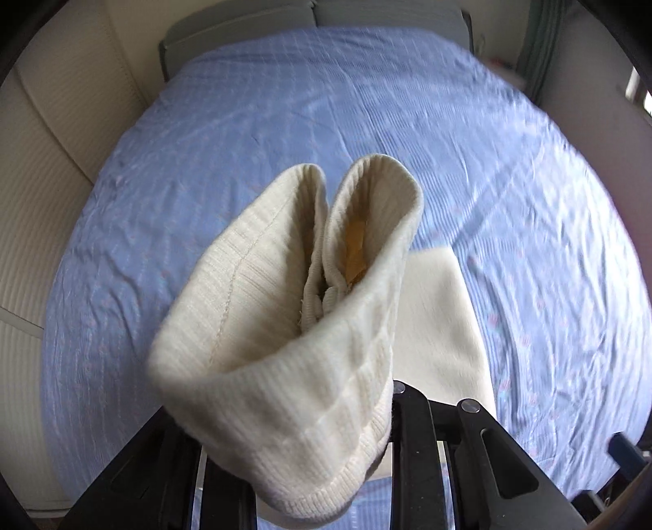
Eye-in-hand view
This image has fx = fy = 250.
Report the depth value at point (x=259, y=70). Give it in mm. It's 660 mm away.
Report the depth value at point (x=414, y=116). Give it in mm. It's 451 mm away.
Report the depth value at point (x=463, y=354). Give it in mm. It's 258 mm away.
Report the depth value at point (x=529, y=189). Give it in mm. It's 356 mm away.
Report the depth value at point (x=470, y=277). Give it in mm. It's 298 mm away.
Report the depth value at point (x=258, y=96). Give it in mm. It's 548 mm away.
